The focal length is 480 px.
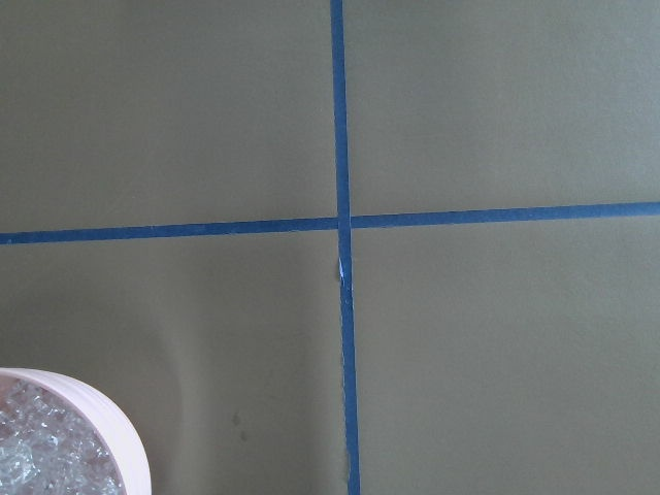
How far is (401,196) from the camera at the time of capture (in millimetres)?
389

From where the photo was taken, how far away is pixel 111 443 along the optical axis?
0.983 feet

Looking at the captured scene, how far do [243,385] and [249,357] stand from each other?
2.3cm

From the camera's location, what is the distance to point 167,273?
400 millimetres

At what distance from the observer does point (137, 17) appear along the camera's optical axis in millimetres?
415

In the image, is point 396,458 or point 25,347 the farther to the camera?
point 25,347

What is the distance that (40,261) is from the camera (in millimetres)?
409

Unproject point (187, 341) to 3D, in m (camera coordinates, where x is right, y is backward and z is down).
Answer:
(-0.119, -0.395, 0.079)

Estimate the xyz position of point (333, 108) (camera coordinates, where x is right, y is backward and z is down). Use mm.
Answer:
(2, -397, -114)

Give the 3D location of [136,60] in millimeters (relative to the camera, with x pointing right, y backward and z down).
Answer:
(-169, -413, -161)

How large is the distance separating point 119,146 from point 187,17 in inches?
4.99

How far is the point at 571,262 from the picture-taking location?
37.6cm

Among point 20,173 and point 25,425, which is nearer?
point 25,425

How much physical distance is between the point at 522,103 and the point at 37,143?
41.3cm

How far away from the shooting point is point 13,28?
42.4cm

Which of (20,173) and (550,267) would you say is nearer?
(550,267)

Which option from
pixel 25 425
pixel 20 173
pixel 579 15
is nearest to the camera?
pixel 25 425

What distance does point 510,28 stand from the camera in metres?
0.390

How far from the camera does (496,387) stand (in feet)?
1.229

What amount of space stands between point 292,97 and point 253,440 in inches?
11.20

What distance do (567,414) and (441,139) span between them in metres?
0.237

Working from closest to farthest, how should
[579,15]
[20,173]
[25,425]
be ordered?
[25,425] → [579,15] → [20,173]

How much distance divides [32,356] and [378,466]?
0.304 m
